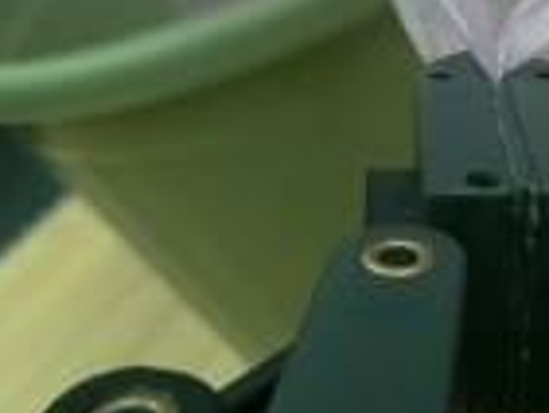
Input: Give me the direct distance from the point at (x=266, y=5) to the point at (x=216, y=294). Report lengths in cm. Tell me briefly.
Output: roughly 10.4 centimetres
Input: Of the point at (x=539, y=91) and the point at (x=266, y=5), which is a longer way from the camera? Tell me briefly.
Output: the point at (x=266, y=5)
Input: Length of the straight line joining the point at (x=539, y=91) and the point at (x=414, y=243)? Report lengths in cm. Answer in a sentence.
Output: They're about 3.3 centimetres apart.
